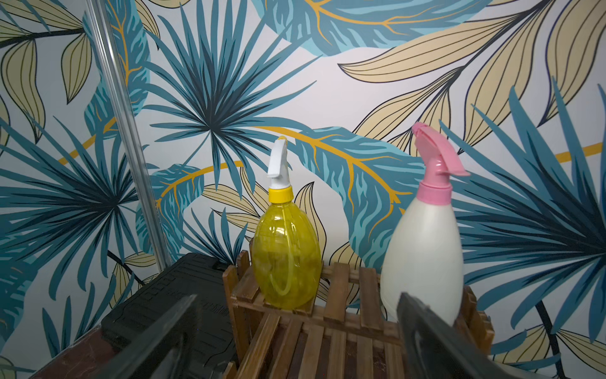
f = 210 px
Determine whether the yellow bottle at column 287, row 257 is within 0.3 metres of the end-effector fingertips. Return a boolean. true
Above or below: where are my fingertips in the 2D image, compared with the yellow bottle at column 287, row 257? below
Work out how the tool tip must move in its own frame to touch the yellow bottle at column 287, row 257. left by 0.014 metres, then down by 0.092 metres, then forward by 0.125 metres
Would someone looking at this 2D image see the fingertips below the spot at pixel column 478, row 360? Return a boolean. false
